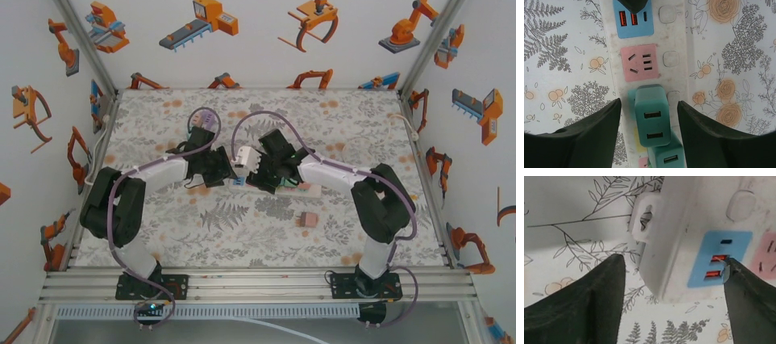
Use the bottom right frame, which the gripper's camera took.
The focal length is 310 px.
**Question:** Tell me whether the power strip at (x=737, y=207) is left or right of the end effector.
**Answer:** Right

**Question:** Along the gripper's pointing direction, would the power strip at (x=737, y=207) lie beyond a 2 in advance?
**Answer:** No

